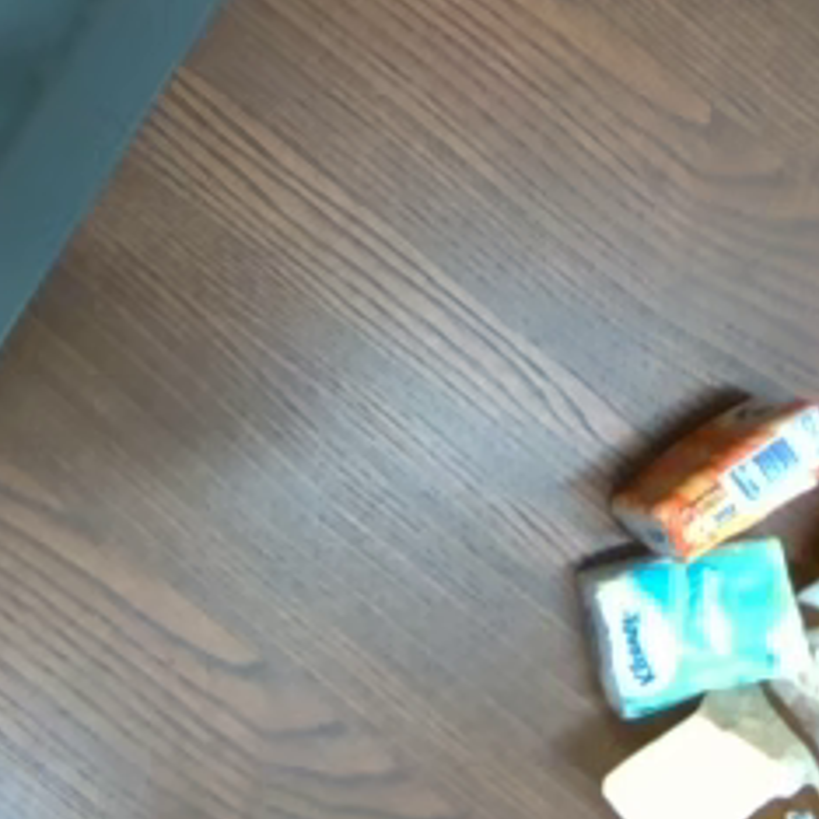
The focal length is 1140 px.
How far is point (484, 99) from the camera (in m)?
0.456
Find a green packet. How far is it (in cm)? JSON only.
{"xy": [694, 621], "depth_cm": 42.5}
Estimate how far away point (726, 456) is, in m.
0.414
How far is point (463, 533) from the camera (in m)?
0.448
